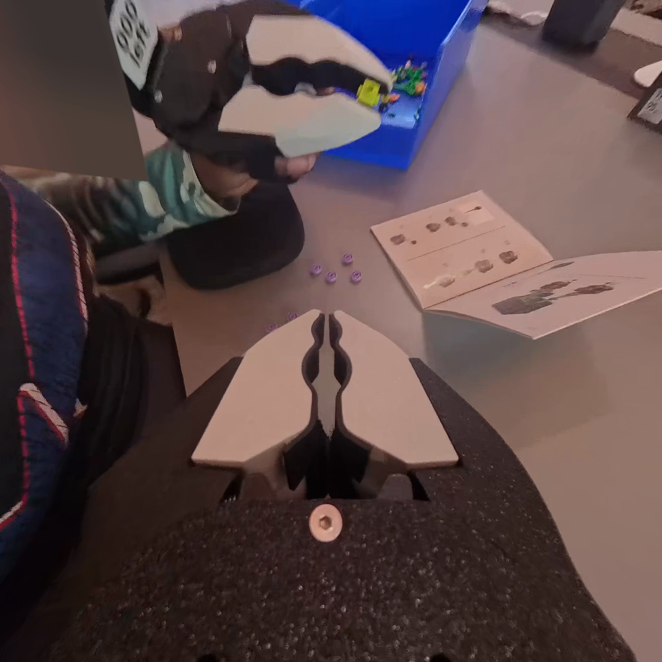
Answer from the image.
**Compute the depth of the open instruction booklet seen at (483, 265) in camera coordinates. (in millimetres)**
232 mm

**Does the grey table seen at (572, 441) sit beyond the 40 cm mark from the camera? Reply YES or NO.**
NO

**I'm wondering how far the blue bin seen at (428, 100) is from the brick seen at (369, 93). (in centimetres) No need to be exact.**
14 cm

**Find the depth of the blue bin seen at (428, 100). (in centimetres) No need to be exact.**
24 cm

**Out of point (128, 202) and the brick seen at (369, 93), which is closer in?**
the brick seen at (369, 93)

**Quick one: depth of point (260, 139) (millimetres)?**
154 mm

